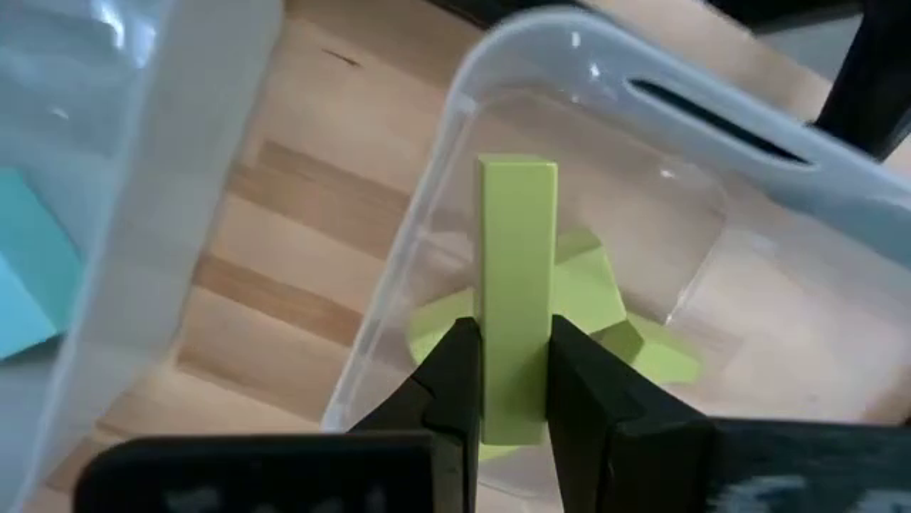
The direction from the blue block @ [39, 258] to the yellow-green bar in the image: down or up?
Up
With respect to the camera, is the blue block @ [39, 258] moved farther or closer when it's brought to the yellow-green bar?
Closer
To put the yellow-green bar where the blue block @ [39, 258] is, should it go right or left in the photo?
Left
Estimate the width of the yellow-green bar: is it below 1 inch? Write 1 for yes and 0 for no.
1
